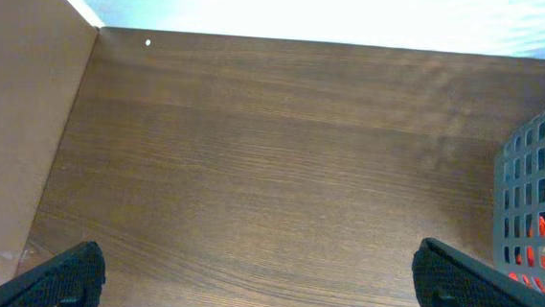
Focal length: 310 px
How far off is the surface at (93,108) from the surface at (94,129)?
(A) 9 centimetres (B) 4 centimetres (C) 3 centimetres (D) 6 centimetres
B
Give me the depth of the surface at (281,102).
(A) 52 centimetres (B) 31 centimetres
A
how far away is the surface at (409,114) from the camera in this shot
(A) 50 centimetres (B) 29 centimetres (C) 17 centimetres (D) 10 centimetres
A
How far does the camera sit from the surface at (94,129)?
(A) 53 centimetres (B) 24 centimetres (C) 11 centimetres
A
From the camera, how far is the surface at (93,108)?
(A) 251 centimetres (B) 117 centimetres (C) 54 centimetres
C
Range to the surface at (103,87)?
(A) 36 centimetres (B) 23 centimetres (C) 55 centimetres
C
